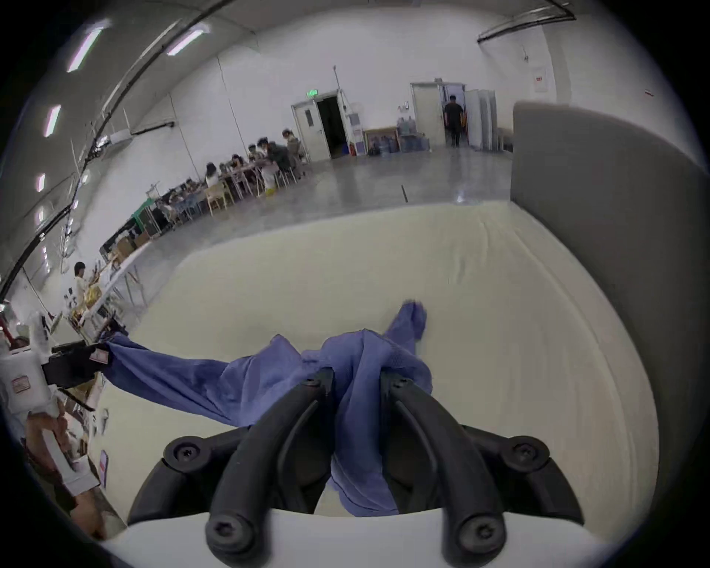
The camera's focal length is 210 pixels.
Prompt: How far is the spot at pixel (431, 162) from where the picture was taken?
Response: About 388.0 cm.

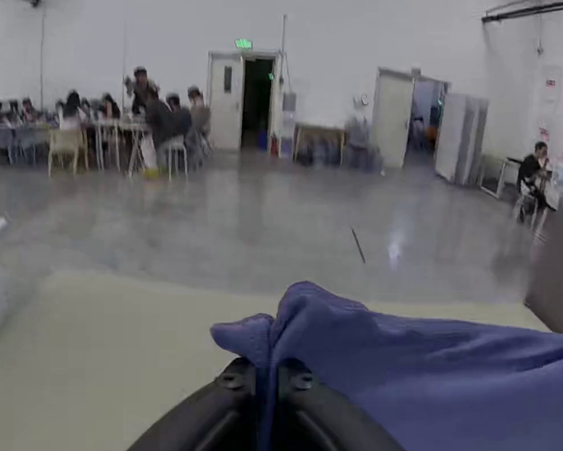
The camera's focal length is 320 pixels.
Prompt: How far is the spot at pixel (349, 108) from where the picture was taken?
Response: About 663.7 cm.

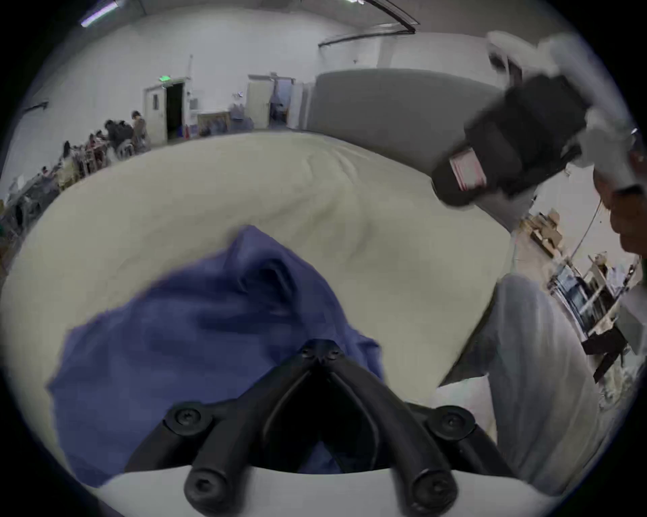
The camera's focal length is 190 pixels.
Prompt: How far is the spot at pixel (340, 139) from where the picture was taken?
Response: About 104.8 cm.

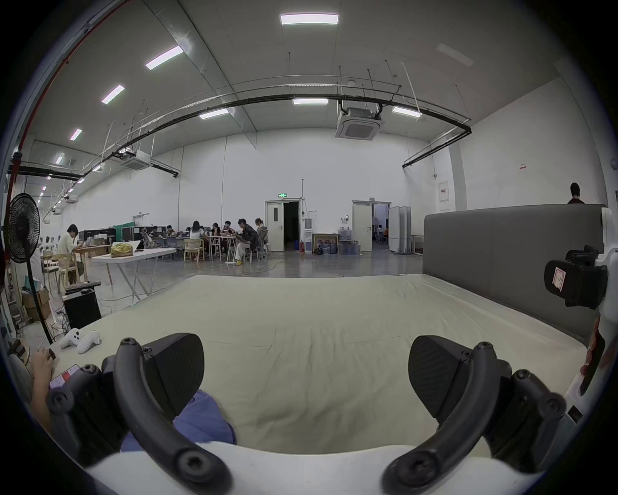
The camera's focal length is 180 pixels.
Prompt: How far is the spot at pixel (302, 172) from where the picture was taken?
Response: About 719.1 cm.

